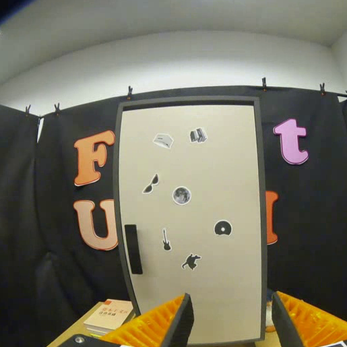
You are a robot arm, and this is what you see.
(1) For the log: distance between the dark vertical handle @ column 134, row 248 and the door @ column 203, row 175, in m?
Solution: about 0.271 metres
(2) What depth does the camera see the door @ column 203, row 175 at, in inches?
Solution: about 21.2 inches
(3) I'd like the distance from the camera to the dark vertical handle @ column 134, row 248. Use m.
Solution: about 0.517 metres
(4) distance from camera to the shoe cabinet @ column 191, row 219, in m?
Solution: about 0.527 metres
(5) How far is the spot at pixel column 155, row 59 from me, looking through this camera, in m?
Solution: about 1.380 metres
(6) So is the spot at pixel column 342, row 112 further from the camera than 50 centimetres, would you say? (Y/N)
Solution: Y
